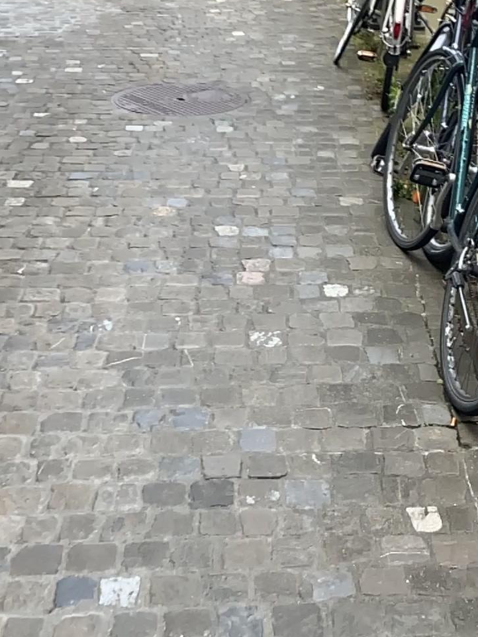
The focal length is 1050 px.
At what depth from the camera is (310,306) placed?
10.4 feet

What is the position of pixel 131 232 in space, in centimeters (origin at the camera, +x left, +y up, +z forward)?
(38, 30, 372)

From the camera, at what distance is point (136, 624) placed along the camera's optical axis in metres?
1.97

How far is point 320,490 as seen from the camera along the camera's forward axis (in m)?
2.34

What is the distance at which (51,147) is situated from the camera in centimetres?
458

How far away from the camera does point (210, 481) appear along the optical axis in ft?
7.80

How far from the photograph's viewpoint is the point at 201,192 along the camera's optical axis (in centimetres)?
410

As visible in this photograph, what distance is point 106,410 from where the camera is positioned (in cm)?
265

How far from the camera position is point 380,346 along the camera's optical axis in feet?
9.63

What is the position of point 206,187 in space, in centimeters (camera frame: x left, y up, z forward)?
(13, 52, 415)

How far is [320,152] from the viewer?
4595 mm

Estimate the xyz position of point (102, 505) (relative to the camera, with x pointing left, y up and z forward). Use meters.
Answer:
(0.29, -0.40, 2.30)
